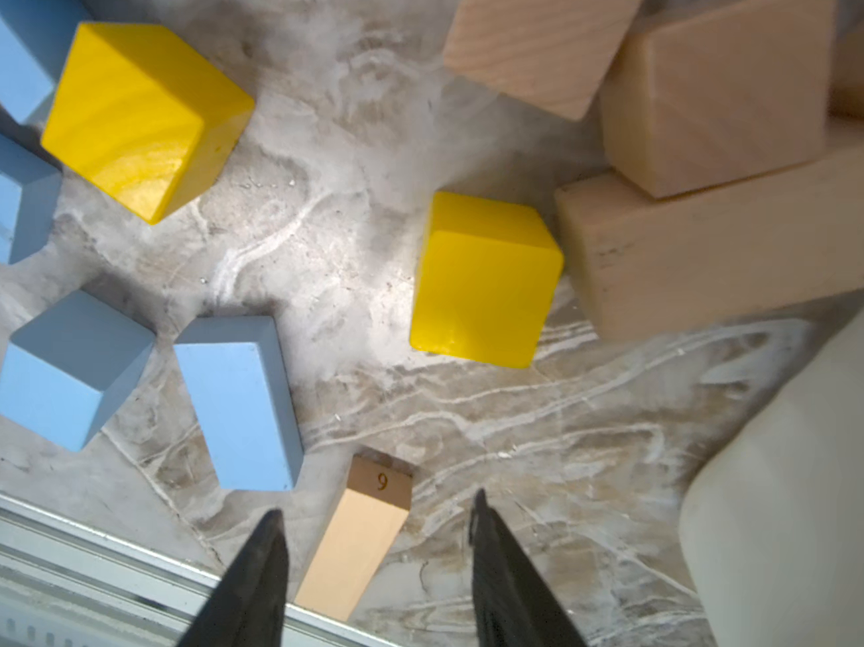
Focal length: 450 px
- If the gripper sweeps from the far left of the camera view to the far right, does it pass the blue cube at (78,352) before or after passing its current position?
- Before.
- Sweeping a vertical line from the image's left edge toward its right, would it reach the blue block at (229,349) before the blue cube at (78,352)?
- No.
